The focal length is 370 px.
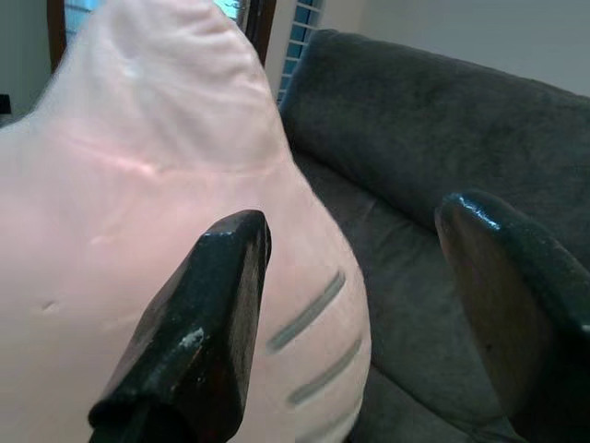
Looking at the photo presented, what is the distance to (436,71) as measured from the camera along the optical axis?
1.541 ft

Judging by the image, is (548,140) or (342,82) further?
(342,82)

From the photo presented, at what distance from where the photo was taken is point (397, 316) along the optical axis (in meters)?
0.468

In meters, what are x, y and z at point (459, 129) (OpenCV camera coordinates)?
(0.199, -0.103, 0.440)

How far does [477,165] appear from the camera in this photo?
42.6cm

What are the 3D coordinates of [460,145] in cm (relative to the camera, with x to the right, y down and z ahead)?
(19.9, -8.3, 43.7)

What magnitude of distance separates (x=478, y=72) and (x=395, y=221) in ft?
0.690

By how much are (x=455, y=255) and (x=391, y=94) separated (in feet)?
1.447

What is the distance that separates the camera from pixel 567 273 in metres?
0.060

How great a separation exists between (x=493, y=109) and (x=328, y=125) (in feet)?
0.702

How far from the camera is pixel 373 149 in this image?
0.498m

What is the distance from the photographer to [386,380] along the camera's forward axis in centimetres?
47.1

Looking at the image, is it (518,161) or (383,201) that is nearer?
(518,161)

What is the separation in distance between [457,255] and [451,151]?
0.392m

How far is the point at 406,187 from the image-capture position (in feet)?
1.570

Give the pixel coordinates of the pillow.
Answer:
[139,212]

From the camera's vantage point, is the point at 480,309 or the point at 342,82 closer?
the point at 480,309

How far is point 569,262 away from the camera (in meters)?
0.063
